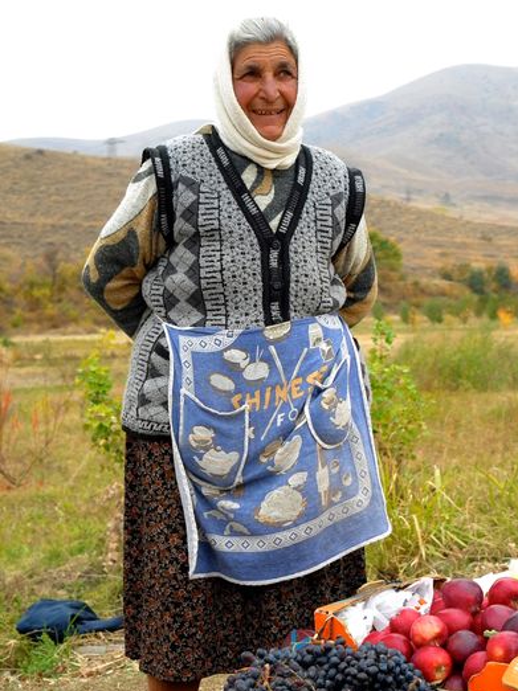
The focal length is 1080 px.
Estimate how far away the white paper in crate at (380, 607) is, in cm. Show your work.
Endpoints: (344, 629), (433, 586)
Real size ≈ 25.2 cm
Size in pixels = √((433 - 344)² + (629 - 586)²) = 99 px
Depth = focal length · real size / size in pixels = 1080 · 25.2 / 99 = 274.9 cm
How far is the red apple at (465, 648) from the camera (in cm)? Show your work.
Endpoints: (453, 662), (483, 639)
Real size ≈ 8.5 cm
Size in pixels = √((483 - 453)² + (662 - 639)²) = 38 px
Depth = focal length · real size / size in pixels = 1080 · 8.5 / 38 = 241.6 cm
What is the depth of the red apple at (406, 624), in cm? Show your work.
Endpoints: (411, 608), (397, 634)
Real size ≈ 7.0 cm
Size in pixels = √((411 - 397)² + (634 - 608)²) = 30 px
Depth = focal length · real size / size in pixels = 1080 · 7.0 / 30 = 252.0 cm
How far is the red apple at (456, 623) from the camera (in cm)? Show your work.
Endpoints: (434, 614), (470, 614)
Real size ≈ 8.3 cm
Size in pixels = 470 - 434 = 36 px
Depth = focal length · real size / size in pixels = 1080 · 8.3 / 36 = 249.0 cm
